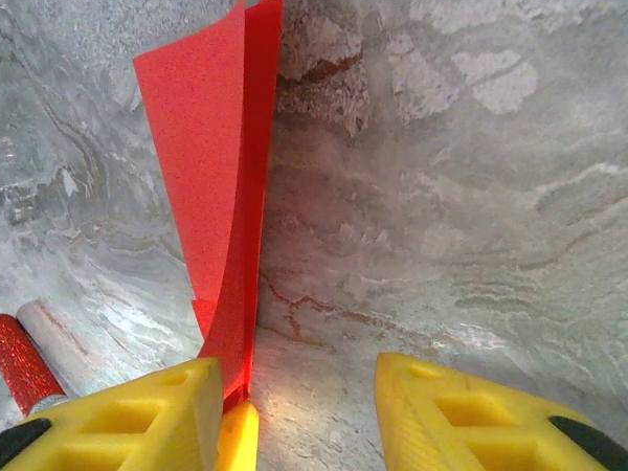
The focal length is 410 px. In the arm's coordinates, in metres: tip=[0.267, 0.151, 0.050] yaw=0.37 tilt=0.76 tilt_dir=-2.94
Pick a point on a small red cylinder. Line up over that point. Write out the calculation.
Small red cylinder: at (31, 381)
Spot straight below the gripper: (384, 311)
Error right in the image ≈ -0.383 m
Error up in the image ≈ -0.222 m
Image right, in the arm's axes = (cos(yaw), sin(yaw)) = (cos(0.37), sin(0.37)) = (0.932, 0.362)
Image up, in the arm's axes = (-sin(yaw), cos(yaw)) = (-0.362, 0.932)
Move = error right × image right + error up × image up = -0.383 × (0.932, 0.362) + (-0.222) × (-0.362, 0.932) = (-0.277, -0.346) m
Target = tip + move = (0.267, 0.151) + (-0.277, -0.346) = (-0.010, -0.195) m
Distance to move = √((-0.277)² + (-0.346)²) = 0.443 m
Already lined up (within 0.02 m)? 0.443 ≥ 0.02, so no
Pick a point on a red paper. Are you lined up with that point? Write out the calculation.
Red paper: at (207, 84)
Spot straight below the gripper: (384, 311)
Error right in the image ≈ -0.068 m
Error up in the image ≈ 0.064 m
Image right, in the arm's axes = (cos(yaw), sin(yaw)) = (cos(0.37), sin(0.37)) = (0.932, 0.362)
Image up, in the arm's axes = (-sin(yaw), cos(yaw)) = (-0.362, 0.932)
Move = error right × image right + error up × image up = -0.068 × (0.932, 0.362) + 0.064 × (-0.362, 0.932) = (-0.087, 0.035) m
Target = tip + move = (0.267, 0.151) + (-0.087, 0.035) = (0.180, 0.186) m
Distance to move = √((-0.087)² + 0.035²) = 0.094 m
Lined up (within 0.02 m)? 0.094 ≥ 0.02, so no
